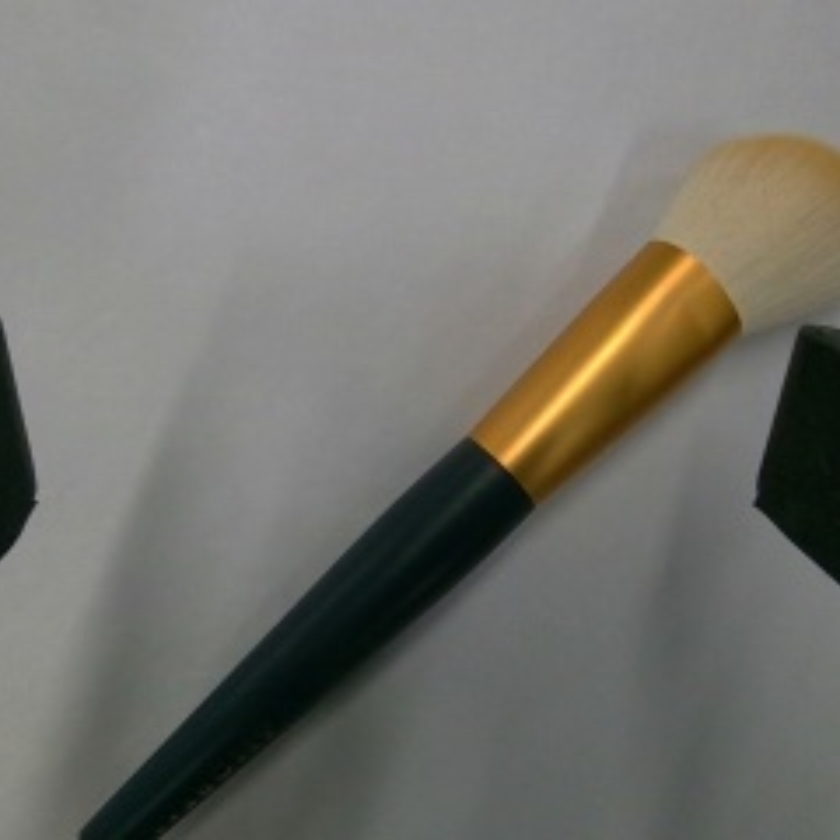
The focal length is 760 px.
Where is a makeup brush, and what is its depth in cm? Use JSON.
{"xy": [771, 236], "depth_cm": 12.2}
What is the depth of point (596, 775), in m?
0.137
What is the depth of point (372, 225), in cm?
14.1
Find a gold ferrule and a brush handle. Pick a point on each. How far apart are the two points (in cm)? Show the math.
Gold ferrule: pixel (659, 320), depth ≈ 12.3 cm
Brush handle: pixel (463, 505), depth ≈ 12.3 cm
Gap across the image ≈ 4.4 cm
Depth gap = 12.3 - 12.3 = 0.0 cm
Straight-line distance = √(gap across the image² + depth gap²) = √(4.4² + 0.0²) = 4.4 cm
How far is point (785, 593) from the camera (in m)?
0.139
